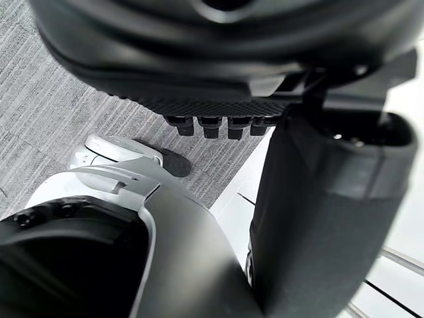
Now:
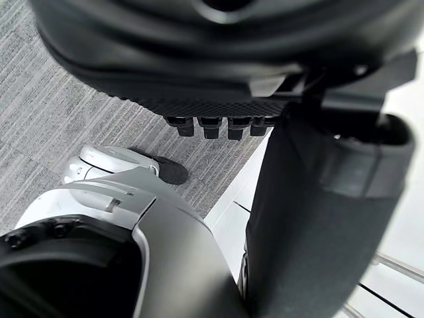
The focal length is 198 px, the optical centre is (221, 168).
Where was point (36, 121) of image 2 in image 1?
[43, 113]
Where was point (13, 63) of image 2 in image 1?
[19, 55]
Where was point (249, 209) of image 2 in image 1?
[253, 202]
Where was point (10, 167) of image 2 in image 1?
[19, 158]
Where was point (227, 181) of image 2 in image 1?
[232, 173]
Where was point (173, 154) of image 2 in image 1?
[177, 146]
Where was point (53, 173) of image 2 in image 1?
[61, 164]
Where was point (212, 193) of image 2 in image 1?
[217, 185]
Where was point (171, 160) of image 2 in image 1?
[175, 152]
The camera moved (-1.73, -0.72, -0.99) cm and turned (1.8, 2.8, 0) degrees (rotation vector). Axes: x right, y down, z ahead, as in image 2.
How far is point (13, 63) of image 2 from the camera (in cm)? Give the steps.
Same point in image 1: (19, 55)
Lens distortion: too large to triangulate
Depth by eye ~ 48.3 cm
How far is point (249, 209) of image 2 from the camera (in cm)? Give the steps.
Same point in image 1: (253, 202)
Lens distortion: small
With the camera's turn undone = (253, 202) rotated by (-1.8, -2.8, 0) degrees = (243, 208)
Parallax in x = 243 - 249 = -6 px, too small to triangulate
Depth by eye ~ 51.0 cm
